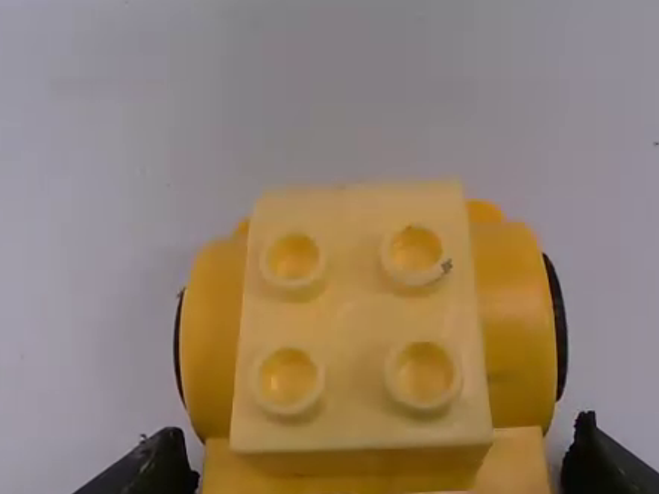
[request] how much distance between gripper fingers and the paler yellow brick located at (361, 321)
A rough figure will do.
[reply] 0.03 meters
